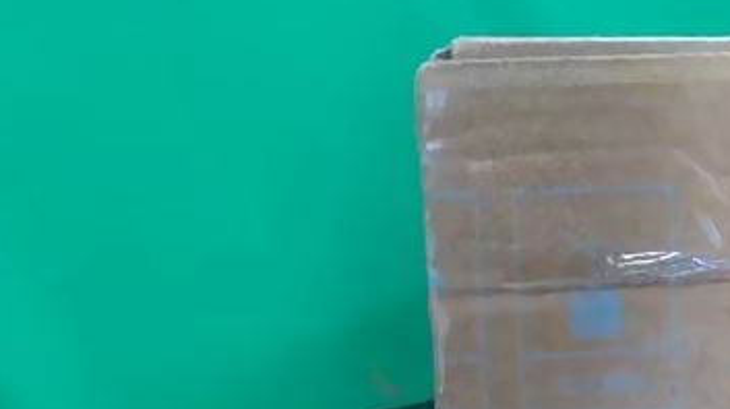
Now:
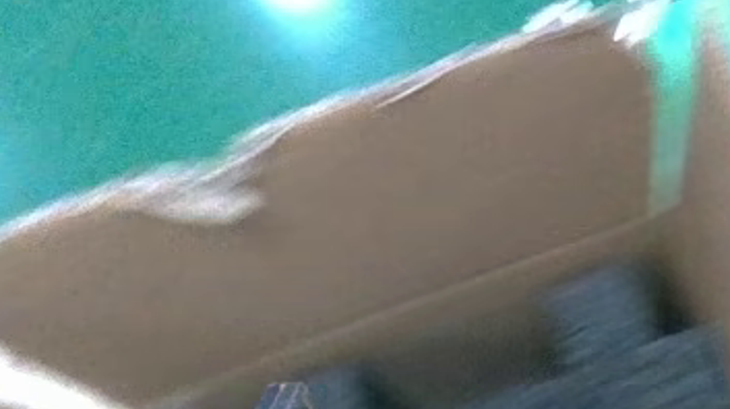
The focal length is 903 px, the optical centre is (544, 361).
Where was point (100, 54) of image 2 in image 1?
out of view
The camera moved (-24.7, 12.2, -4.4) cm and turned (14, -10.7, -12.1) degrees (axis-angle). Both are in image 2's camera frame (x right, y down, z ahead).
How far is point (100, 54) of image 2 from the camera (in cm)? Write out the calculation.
In image 1: out of view, so can't triangulate
Depth by eye ≈ 47.7 cm
